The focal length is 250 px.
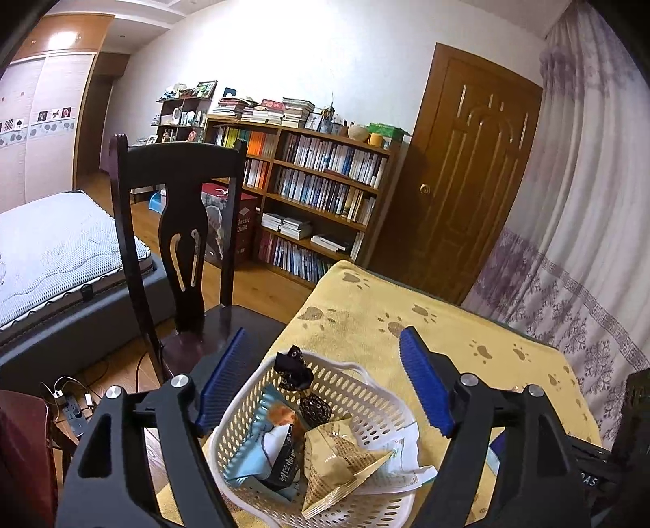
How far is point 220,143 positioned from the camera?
1.907 metres

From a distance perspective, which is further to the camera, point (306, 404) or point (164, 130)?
point (164, 130)

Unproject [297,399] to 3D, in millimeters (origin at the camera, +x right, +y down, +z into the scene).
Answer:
(-24, 128, 214)

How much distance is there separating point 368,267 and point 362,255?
0.634 feet

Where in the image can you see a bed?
(48, 252)

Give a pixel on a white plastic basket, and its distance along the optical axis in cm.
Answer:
[367,392], 22.9 cm

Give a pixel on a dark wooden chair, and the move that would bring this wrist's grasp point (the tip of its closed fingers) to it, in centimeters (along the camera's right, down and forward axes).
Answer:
(178,244), offset (-36.8, -9.0, 43.5)

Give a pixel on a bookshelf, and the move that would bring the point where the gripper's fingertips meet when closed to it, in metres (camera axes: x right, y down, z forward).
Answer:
(309, 195), offset (-0.093, -0.532, 1.596)

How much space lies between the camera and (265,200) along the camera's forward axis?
1.832 metres

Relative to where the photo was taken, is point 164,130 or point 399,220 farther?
point 164,130

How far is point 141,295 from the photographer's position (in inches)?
18.30

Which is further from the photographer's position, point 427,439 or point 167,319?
point 167,319

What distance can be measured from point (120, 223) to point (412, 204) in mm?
1662

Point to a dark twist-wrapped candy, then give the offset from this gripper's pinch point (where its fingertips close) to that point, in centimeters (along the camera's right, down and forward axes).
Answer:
[303,386], offset (-1.7, 7.5, 7.9)

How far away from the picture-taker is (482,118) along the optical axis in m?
1.227

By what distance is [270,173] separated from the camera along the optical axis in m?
1.707

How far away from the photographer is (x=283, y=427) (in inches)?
6.70

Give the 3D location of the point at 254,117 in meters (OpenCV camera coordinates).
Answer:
(-0.518, -1.126, 1.619)

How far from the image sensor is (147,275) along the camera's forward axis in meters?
1.002

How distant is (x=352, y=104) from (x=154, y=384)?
2.065 metres

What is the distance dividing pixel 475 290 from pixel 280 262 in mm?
1462

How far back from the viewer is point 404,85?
4.461 feet

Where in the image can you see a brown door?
(466, 178)
